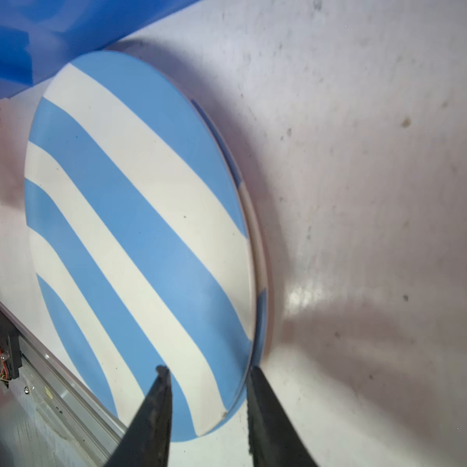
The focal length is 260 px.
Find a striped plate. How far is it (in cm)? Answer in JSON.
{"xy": [150, 278], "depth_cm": 13.6}
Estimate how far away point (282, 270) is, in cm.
10.3
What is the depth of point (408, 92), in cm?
7.1
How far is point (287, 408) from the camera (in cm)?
11.3
